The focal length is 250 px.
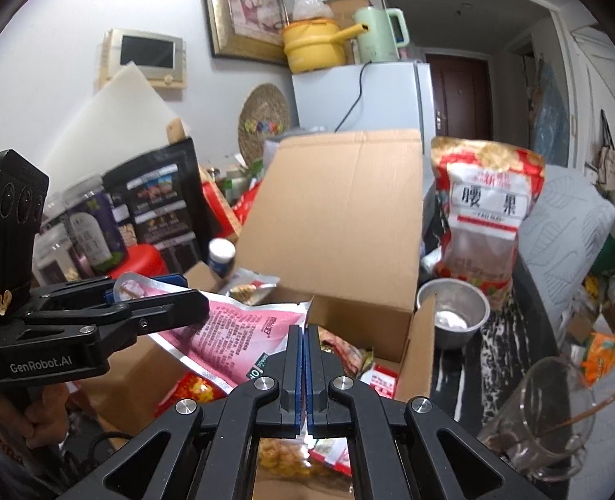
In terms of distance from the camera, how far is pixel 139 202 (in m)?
0.309

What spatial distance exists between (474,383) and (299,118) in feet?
3.215

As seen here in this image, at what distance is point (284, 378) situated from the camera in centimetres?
7.9

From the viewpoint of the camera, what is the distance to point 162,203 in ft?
1.040

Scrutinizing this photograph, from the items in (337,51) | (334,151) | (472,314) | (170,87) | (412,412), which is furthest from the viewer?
(337,51)

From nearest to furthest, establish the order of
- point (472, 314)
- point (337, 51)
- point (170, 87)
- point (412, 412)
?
1. point (412, 412)
2. point (472, 314)
3. point (170, 87)
4. point (337, 51)

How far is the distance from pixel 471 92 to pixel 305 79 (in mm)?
3125

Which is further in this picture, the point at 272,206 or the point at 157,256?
the point at 272,206

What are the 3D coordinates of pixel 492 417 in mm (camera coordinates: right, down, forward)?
(202, 175, 172)

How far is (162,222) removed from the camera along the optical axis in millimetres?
326

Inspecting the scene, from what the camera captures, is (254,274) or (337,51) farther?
(337,51)

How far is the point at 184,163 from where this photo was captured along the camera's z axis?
0.311 meters

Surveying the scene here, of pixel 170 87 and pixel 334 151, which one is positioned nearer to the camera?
pixel 334 151

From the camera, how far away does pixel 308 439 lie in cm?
17.4

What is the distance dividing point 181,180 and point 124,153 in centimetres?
21.4

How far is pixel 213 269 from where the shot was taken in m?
0.310

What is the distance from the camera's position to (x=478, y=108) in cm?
245.7

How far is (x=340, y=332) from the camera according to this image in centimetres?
27.8

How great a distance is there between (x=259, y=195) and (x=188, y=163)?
4.52 inches

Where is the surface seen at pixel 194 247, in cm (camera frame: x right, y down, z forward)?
(-16.7, -0.6, 35.0)

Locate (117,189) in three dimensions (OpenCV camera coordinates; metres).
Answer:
(-0.284, -0.097, 0.295)

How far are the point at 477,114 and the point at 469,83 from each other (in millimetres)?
458

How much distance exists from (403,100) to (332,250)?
737mm
